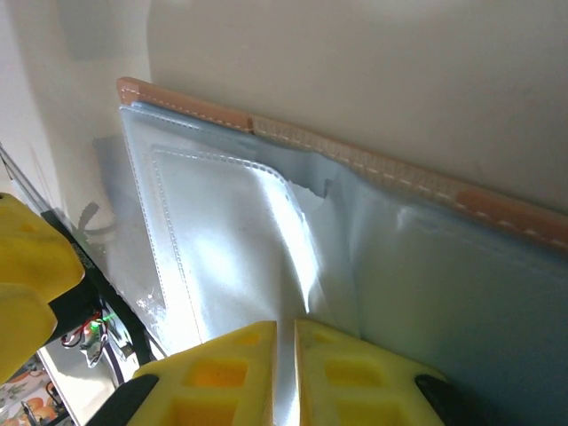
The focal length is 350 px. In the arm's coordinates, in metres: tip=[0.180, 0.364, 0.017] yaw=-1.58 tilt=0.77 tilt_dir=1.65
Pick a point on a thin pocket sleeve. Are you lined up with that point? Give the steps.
Thin pocket sleeve: pixel (266, 240)
Going straight down, the gripper lands at: (292, 333)
Offset right in the picture ~ -0.008 m
Offset up in the picture ~ 0.027 m
Picture right, in the arm's axes = (cos(yaw), sin(yaw)) = (cos(-1.58), sin(-1.58)) = (-0.009, -1.000)
Picture up, in the arm's axes = (-sin(yaw), cos(yaw)) = (1.000, -0.009)
Move = offset right * picture right + offset up * picture up = -0.008 * (-0.009, -1.000) + 0.027 * (1.000, -0.009) = (0.027, 0.008) m
New position = tip + move = (0.180, 0.364) + (0.027, 0.008) = (0.207, 0.372) m
Length of the move = sqrt(0.027**2 + 0.008**2) = 0.028 m
Lined up (within 0.02 m)? 0.028 >= 0.02, so no
